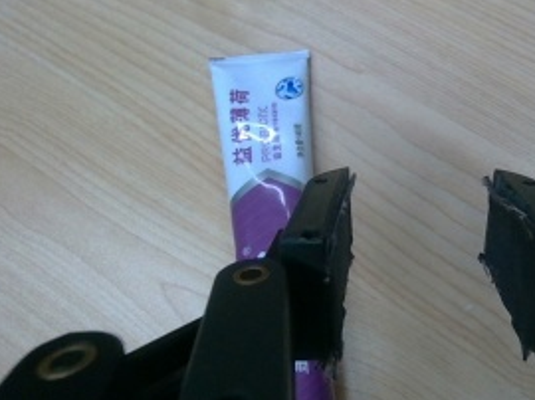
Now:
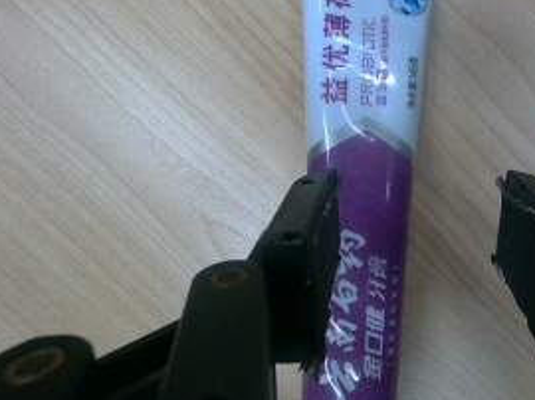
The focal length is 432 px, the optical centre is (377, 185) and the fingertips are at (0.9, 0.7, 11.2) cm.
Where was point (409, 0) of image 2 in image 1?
[290, 90]
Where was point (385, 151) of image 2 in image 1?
[283, 189]
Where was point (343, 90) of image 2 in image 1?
[248, 154]
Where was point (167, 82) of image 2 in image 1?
[126, 184]
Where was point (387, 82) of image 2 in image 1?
[280, 143]
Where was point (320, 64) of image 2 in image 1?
[230, 140]
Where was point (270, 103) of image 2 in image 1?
[204, 183]
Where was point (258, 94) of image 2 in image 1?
[194, 178]
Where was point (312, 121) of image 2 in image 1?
[229, 182]
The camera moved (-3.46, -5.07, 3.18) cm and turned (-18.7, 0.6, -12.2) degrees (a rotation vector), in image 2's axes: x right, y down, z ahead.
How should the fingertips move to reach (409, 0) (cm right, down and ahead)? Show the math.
In image 1: (290, 90)
Lens distortion: small
Corrected for the turn = (290, 90) rotated by (18.7, -0.6, 12.2) degrees = (314, -96)
Parallax in y = -96 − 0 = -96 px
Pixels from centre = -96 − 185 = -281 px
Depth = (focal length × move down − pixels from centre × move ahead) ÷ parallax = (432 × (-5.07) − (-281) × 3.18) ÷ (-96) = (-2190.24 − (-893.58)) ÷ (-96) = -1296.66 ÷ (-96) = 13.5 cm
Right of the camera = (x − centre x) × depth ÷ focal length = (409 − 377) × 13.5 ÷ 432 = 1.0 cm
Down from the camera = (y − centre y) × depth ÷ focal length = (0 − 185) × 13.5 ÷ 432 = -5.8 cm
Offset = (right, down, depth) − fingertips = (1.0, -5.8, 13.5) − (0.9, 0.7, 11.2) = (0.1, -6.5, 2.3) cm
Is that point where the fingertips would close? no
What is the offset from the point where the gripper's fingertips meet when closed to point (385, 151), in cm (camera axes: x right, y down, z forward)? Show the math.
In image 1: (283, 189)
Lens distortion: small
Corrected for the turn = (283, 189) rotated by (18.7, -0.6, 12.2) degrees = (289, 22)
Parallax in y = 22 − 151 = -129 px
Pixels from centre = 22 − 185 = -163 px
Depth = (focal length × move down − pixels from centre × move ahead) ÷ parallax = (432 × (-5.07) − (-163) × 3.18) ÷ (-129) = (-2190.24 − (-518.34)) ÷ (-129) = -1671.9 ÷ (-129) = 13.0 cm
Right of the camera = (x − centre x) × depth ÷ focal length = (385 − 377) × 13.0 ÷ 432 = 0.2 cm
Down from the camera = (y − centre y) × depth ÷ focal length = (151 − 185) × 13.0 ÷ 432 = -1.0 cm
Offset = (right, down, depth) − fingertips = (0.2, -1.0, 13.0) − (0.9, 0.7, 11.2) = (-0.7, -1.7, 1.8) cm
Is that point where the fingertips would close? no
